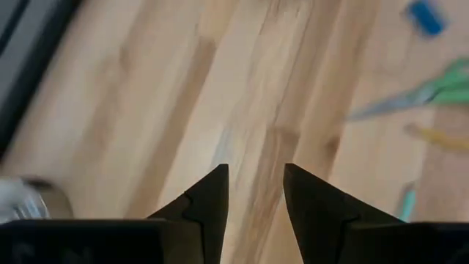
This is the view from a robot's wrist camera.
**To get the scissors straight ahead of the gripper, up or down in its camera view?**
up

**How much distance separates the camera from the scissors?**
25.4 cm

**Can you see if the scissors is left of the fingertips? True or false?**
false

